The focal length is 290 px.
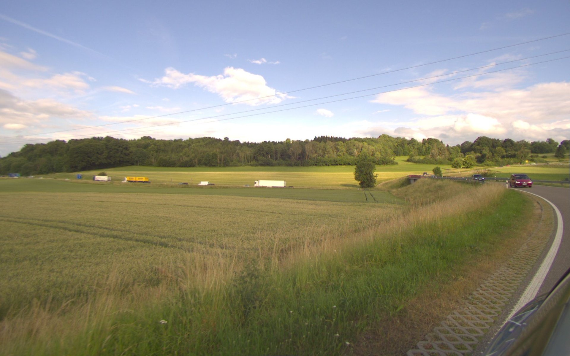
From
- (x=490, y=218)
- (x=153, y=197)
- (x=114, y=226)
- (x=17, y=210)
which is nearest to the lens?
(x=490, y=218)

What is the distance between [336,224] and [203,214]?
614 inches

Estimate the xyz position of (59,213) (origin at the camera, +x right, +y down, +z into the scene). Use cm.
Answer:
(-2416, 405, 3210)

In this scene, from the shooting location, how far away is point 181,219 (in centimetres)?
2991

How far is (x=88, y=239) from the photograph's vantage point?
19435mm

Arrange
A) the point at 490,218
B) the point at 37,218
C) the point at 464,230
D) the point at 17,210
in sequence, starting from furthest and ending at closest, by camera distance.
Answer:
the point at 17,210 > the point at 37,218 > the point at 490,218 > the point at 464,230

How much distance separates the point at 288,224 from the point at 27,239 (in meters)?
19.9

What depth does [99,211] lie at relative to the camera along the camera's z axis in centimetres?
3449

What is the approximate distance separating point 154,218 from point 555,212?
97.7 ft

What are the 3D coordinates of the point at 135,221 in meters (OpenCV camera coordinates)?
(-13.65, 4.22, 27.61)

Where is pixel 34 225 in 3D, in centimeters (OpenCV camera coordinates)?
(-1965, 387, 2350)

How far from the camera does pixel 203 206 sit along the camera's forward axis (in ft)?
143

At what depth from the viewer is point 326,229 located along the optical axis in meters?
27.2

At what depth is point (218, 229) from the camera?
82.9 feet

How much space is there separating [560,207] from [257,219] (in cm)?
2438

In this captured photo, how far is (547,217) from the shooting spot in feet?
36.8

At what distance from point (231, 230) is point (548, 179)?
4789cm

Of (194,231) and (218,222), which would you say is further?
(218,222)

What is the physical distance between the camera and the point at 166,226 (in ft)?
84.8

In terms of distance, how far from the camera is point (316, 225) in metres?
29.5

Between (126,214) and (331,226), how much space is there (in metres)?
21.8

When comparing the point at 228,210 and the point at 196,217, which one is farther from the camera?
the point at 228,210

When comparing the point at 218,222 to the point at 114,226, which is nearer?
the point at 114,226
